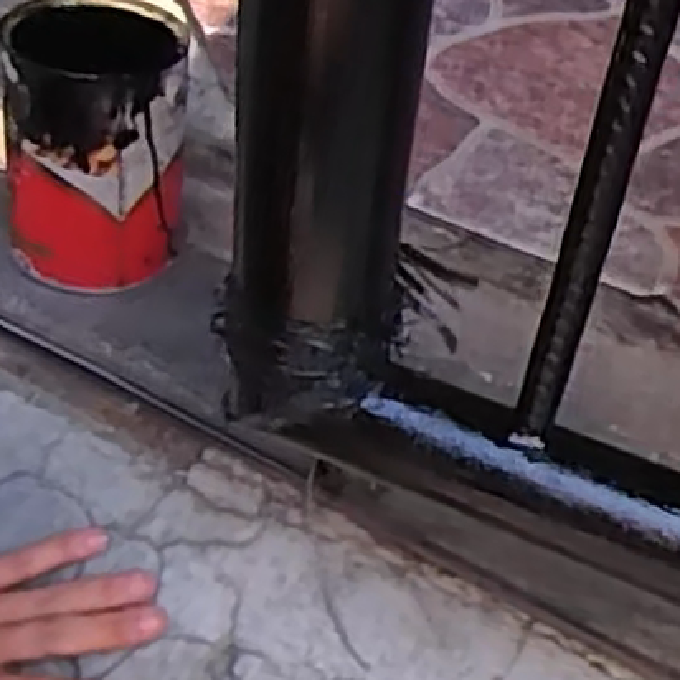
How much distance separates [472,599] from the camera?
51.5 cm

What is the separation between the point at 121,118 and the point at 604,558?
0.331m

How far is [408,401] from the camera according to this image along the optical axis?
16.28 inches

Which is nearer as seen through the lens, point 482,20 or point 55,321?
point 55,321

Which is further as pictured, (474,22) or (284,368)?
(474,22)

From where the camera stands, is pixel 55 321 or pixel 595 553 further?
pixel 55 321

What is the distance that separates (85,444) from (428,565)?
190mm

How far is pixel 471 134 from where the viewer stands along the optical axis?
71.6 centimetres

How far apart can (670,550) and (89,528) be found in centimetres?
29.2

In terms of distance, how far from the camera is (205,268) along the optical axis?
66.7cm

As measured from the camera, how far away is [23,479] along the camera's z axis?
578 millimetres

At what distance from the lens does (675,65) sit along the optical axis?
2.559ft

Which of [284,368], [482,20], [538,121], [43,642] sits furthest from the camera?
[482,20]

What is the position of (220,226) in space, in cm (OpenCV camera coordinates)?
(-7.6, -7.1, 70.6)

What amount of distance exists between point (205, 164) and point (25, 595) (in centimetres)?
30.8

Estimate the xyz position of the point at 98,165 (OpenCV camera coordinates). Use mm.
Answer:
(-128, -92, 588)

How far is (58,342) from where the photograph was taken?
24.18 inches

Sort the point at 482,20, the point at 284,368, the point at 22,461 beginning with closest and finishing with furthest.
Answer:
1. the point at 284,368
2. the point at 22,461
3. the point at 482,20

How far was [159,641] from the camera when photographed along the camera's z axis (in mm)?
530

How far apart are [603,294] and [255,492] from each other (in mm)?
230

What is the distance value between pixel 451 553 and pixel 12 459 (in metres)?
0.235

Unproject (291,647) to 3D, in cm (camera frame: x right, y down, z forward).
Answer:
(-2.3, 14.2, 52.1)

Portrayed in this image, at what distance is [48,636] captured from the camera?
52.0cm
